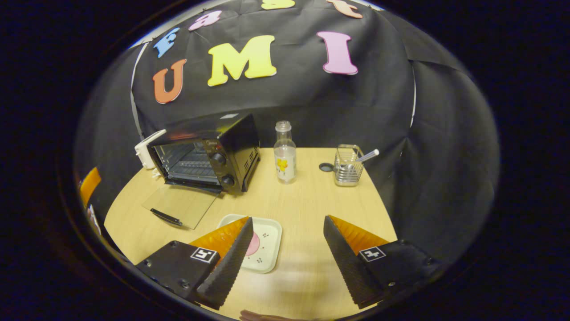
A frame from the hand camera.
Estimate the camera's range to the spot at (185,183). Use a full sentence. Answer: Along the camera's viewing axis, the spot at (185,183) is 39.5 cm out.
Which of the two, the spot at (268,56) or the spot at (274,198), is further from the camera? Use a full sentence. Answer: Given the spot at (268,56) and the spot at (274,198), the farther one from the lens is the spot at (268,56).
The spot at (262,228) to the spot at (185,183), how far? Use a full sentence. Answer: The spot at (185,183) lies at a distance from the spot at (262,228) of about 32.1 cm.
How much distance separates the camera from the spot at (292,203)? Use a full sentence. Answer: The camera's distance to the spot at (292,203) comes out to 35.5 cm.
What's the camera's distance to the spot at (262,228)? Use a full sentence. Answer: Along the camera's viewing axis, the spot at (262,228) is 29.1 cm out.
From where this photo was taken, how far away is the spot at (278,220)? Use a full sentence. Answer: Relative to the camera, the spot at (278,220) sits at a depth of 31.2 cm.
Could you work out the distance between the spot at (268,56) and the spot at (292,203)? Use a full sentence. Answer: A string stretched from the spot at (268,56) to the spot at (292,203) would measure 67.3 cm.
